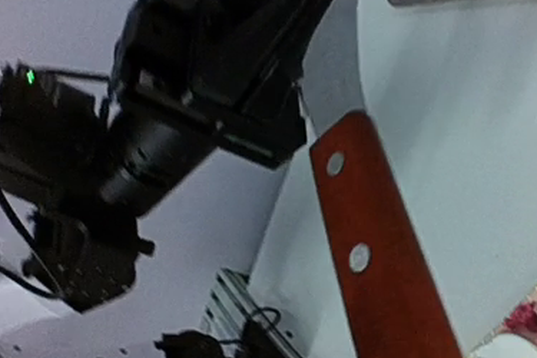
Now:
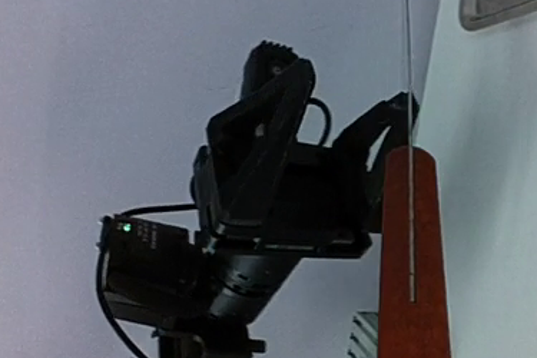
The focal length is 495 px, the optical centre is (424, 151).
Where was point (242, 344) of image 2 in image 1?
moved
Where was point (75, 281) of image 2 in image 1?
out of view
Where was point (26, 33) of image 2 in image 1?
out of view
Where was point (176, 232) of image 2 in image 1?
moved
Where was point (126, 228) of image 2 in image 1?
moved
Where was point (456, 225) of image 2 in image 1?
hidden
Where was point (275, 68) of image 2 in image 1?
moved
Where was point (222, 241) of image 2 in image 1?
moved
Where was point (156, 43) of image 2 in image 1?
out of view
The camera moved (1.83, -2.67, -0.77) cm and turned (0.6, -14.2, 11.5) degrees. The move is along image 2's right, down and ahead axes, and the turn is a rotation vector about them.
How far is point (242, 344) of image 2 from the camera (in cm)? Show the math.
Same point in image 1: it moved, so can't triangulate
Depth ≈ 30.7 cm
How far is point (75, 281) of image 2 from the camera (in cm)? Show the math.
Same point in image 1: out of view, so can't triangulate
Depth ≈ 49.1 cm
